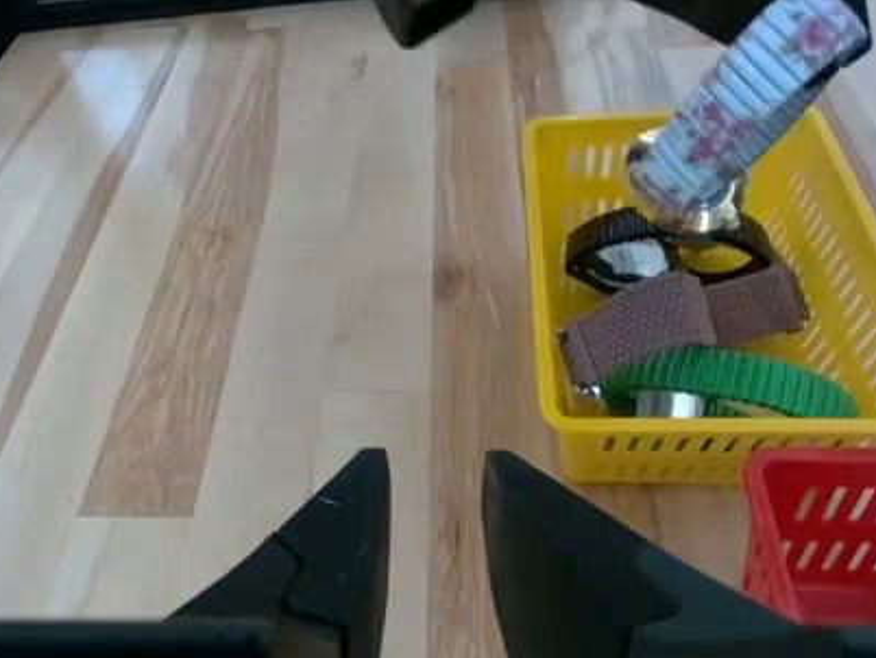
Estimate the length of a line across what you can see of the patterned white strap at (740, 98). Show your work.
True size ≈ 2.6 cm
Endpoints: (709, 71), (781, 134)
Size in pixels = sqrt((781 - 709)^2 + (134 - 71)^2) = 96 px
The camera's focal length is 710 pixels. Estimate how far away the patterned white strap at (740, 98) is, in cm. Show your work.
Depth = focal length * true size / size in pixels = 710 * 2.6 / 96 = 19.2 cm
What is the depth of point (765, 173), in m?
0.290
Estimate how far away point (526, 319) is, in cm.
30.0
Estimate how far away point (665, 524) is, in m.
0.237
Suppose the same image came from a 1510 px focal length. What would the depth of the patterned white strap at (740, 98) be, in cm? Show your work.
Depth = focal length * true size / size in pixels = 1510 * 2.6 / 96 = 40.9 cm
